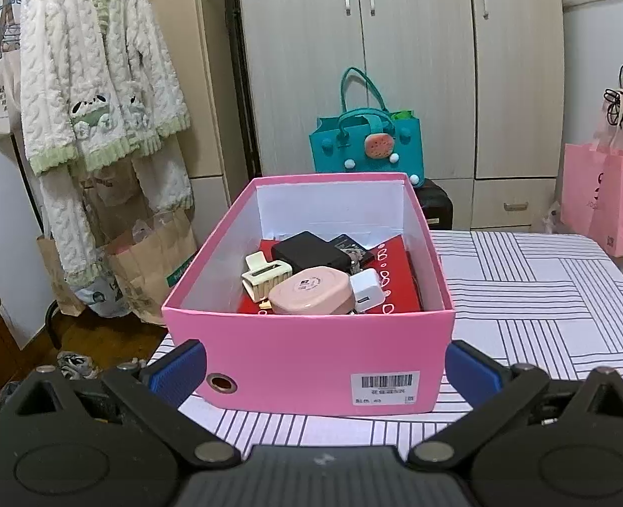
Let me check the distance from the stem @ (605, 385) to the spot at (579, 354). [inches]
not in this picture
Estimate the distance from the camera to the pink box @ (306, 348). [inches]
9.8
